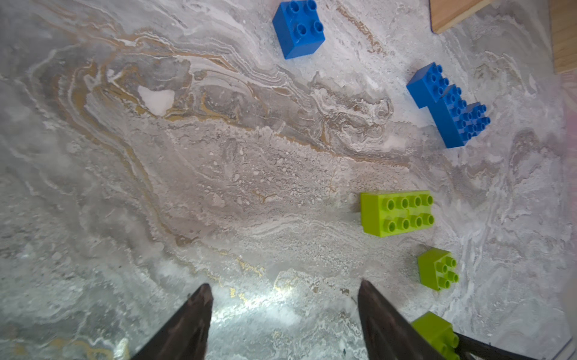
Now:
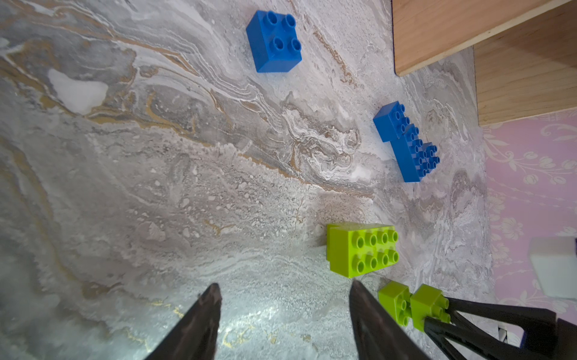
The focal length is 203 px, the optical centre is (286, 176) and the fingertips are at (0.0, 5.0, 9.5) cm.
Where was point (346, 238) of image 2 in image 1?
[376, 201]
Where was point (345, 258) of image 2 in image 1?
[376, 220]
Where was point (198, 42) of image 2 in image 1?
[234, 42]
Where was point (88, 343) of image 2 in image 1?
[183, 276]
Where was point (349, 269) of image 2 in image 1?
[380, 229]
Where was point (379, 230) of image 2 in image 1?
[412, 194]
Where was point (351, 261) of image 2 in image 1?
[382, 222]
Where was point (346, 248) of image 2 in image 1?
[377, 211]
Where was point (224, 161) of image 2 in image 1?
[263, 142]
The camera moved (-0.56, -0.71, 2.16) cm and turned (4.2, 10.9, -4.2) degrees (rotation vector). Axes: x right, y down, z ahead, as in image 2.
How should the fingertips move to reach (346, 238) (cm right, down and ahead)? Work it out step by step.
Match in image 1: (376, 201)
Lens distortion: small, but non-square pixels can throw off triangulation
Depth by eye: about 14.8 cm
Right of the camera: about 4.4 cm
Down from the camera: about 4.2 cm
From the fingertips = (right, down, depth) - fingertips = (4.4, 4.2, 14.8) - (0.0, 5.0, 9.5) = (4.4, -0.8, 5.3) cm
Would the fingertips close on that exact spot? no
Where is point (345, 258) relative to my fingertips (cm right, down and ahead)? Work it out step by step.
Match in image 1: (376, 220)
Lens distortion: small, but non-square pixels can throw off triangulation
Depth by eye: about 14.9 cm
Right of the camera: about 4.4 cm
Down from the camera: about 5.6 cm
From the fingertips = (right, down, depth) - fingertips = (4.4, 5.6, 14.9) - (0.0, 5.0, 9.5) = (4.4, 0.6, 5.4) cm
Would the fingertips close on that exact spot? no
